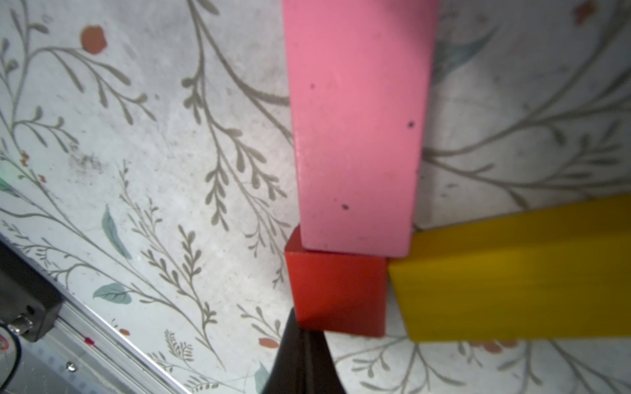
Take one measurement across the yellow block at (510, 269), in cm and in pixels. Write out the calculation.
Real size: about 3.1 cm
Opposite edges: (509, 216), (513, 338)
Apparent size = sqrt((513 - 509)^2 + (338 - 216)^2) = 122 px
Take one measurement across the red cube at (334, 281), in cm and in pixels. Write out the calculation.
Real size: about 2.9 cm
Opposite edges: (289, 276), (386, 287)
Apparent size = sqrt((386 - 289)^2 + (287 - 276)^2) = 98 px
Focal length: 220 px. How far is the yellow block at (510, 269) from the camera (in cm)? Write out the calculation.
Depth = focal length * real size / apparent size = 220 * 3.1 / 122 = 5.6 cm
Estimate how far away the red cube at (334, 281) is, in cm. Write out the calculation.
Depth = focal length * real size / apparent size = 220 * 2.9 / 98 = 6.5 cm
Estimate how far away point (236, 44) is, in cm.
6.2
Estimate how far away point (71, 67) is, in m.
0.077
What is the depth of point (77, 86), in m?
0.080
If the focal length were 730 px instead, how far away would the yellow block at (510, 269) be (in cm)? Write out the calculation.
Depth = focal length * real size / apparent size = 730 * 3.1 / 122 = 18.5 cm
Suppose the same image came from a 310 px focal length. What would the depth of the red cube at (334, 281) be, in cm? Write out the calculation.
Depth = focal length * real size / apparent size = 310 * 2.9 / 98 = 9.2 cm
